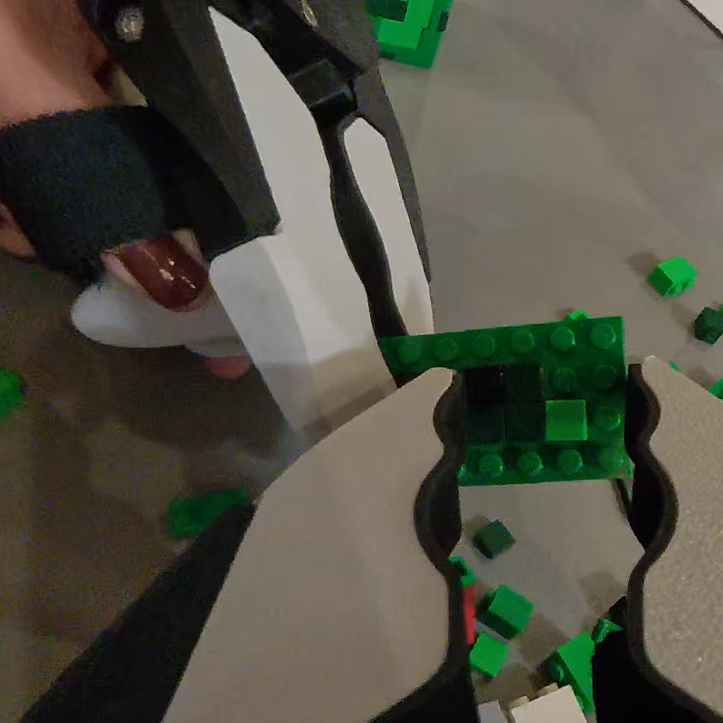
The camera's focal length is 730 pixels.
1. The point at 467,65 or the point at 676,299, which one's closer?
point at 676,299
2. For this image, determine the depth of the point at 712,58. [inches] Number only.
16
3. From this vantage point, how far off is the point at 393,249 in inches? Number only.
7
4. Determine whether the point at 631,30 or the point at 207,71 is closer to the camera.
point at 207,71
5. Estimate the camera's range to the point at 118,150. [inches] Number only.
6
